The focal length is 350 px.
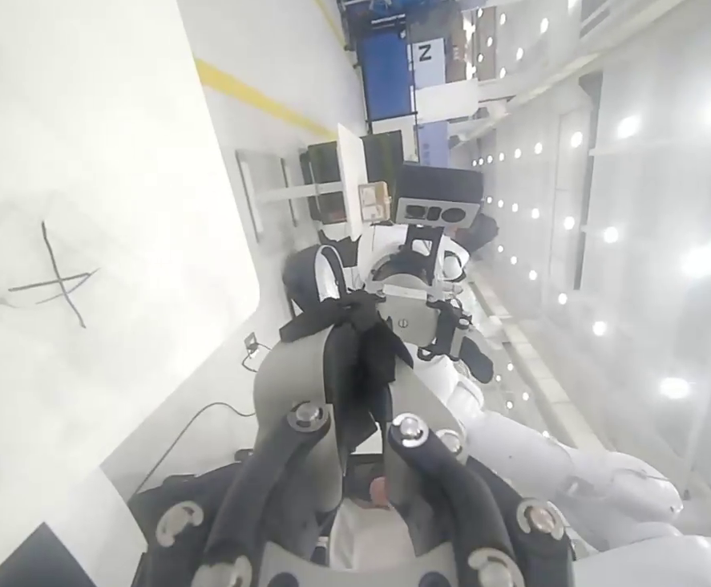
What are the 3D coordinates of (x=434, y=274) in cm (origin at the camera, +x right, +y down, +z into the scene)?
(8.1, -1.6, 36.5)

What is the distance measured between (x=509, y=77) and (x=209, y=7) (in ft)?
18.27

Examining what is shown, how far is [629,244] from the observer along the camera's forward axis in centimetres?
448.5

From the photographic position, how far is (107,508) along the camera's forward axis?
0.66 m

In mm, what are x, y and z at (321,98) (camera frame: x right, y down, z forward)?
(-334, -1936, 3950)

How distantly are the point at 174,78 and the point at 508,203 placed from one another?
694.3 cm

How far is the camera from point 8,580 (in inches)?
18.89

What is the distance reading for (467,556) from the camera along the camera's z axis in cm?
5.7

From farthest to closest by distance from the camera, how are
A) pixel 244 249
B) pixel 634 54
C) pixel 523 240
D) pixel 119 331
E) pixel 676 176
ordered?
pixel 523 240
pixel 634 54
pixel 676 176
pixel 244 249
pixel 119 331

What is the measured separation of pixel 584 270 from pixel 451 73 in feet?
12.20

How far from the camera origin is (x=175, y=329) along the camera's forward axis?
452 mm

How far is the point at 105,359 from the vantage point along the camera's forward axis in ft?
1.16

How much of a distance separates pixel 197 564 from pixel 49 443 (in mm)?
323

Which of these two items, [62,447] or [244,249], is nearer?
[62,447]

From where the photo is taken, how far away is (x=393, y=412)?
95 mm

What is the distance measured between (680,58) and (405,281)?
5682mm

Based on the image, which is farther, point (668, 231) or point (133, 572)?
point (668, 231)

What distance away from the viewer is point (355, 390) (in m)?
0.12

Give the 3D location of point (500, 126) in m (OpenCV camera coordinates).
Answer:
(2.578, -2.859, 6.626)

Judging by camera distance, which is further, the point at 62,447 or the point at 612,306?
the point at 612,306

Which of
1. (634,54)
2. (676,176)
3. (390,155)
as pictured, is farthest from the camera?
(634,54)

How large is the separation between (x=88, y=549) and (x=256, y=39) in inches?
112.95

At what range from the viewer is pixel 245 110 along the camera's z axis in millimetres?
2298
